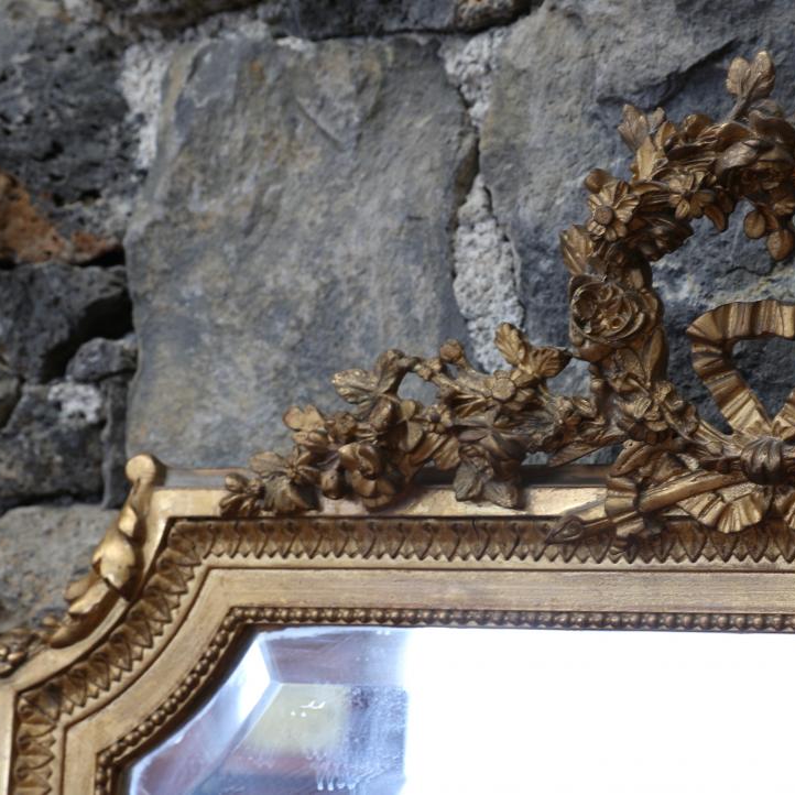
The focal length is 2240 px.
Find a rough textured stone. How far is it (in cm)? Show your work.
Location: (289, 232)
Edge pixels: (172, 463), (398, 36)
Apparent size = √((398 − 172)² + (463 − 36)²) = 483 px
Physical size ≈ 35.4 cm
Distance from the camera = focal length × physical size ÷ apparent size = 2240 × 35.4 ÷ 483 = 164.2 cm
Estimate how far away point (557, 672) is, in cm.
139.9
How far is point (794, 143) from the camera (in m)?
1.343
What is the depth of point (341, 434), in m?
1.422
